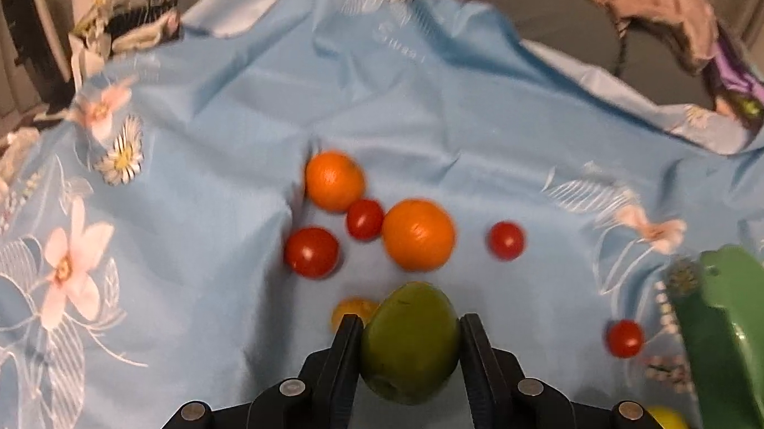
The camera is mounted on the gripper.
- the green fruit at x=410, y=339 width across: 31 mm.
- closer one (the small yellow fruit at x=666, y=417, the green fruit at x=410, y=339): The green fruit.
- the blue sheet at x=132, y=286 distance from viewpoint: 152 mm.
